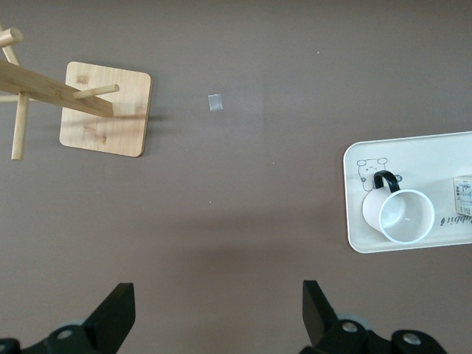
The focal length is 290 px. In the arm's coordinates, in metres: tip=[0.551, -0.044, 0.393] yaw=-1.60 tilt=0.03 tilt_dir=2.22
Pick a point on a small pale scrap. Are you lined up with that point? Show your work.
Small pale scrap: pixel (215, 102)
Going straight down, the gripper lands at: (237, 190)
Offset right in the picture ≈ -0.039 m
Offset up in the picture ≈ 0.170 m
Picture right, in the arm's axes = (cos(yaw), sin(yaw)) = (cos(-1.60), sin(-1.60)) = (-0.029, -1.000)
Picture up, in the arm's axes = (-sin(yaw), cos(yaw)) = (1.000, -0.029)
Move = offset right × picture right + offset up × picture up = -0.039 × (-0.029, -1.000) + 0.170 × (1.000, -0.029) = (0.171, 0.034) m
New position = tip + move = (0.551, -0.044) + (0.171, 0.034) = (0.722, -0.010) m
Distance to move = √(0.171² + 0.034²) = 0.174 m
Lined up (within 0.02 m)? 0.174 ≥ 0.02, so no
